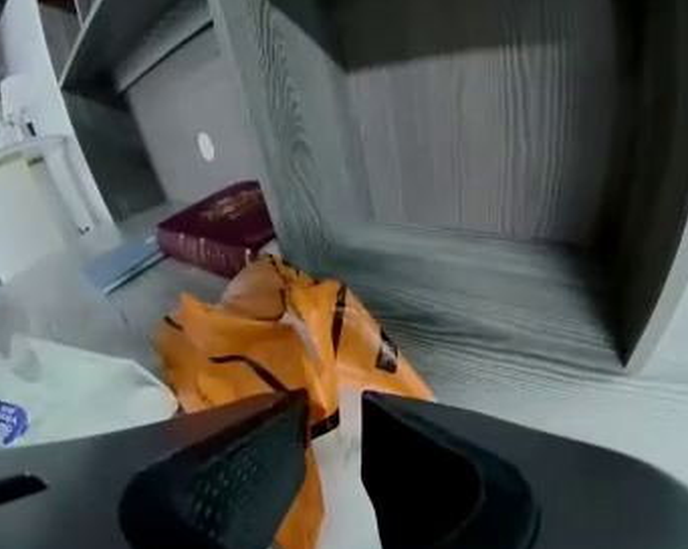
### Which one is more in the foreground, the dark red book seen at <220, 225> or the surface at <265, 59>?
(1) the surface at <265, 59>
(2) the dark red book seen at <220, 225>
(1)

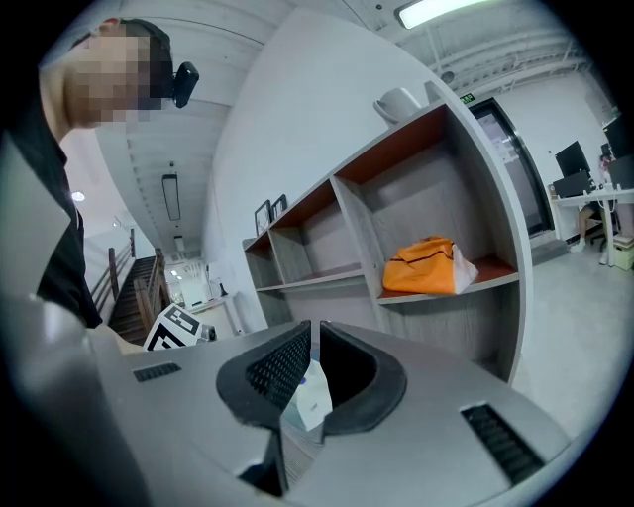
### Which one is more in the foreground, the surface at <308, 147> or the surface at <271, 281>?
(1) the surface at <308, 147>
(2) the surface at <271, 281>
(1)

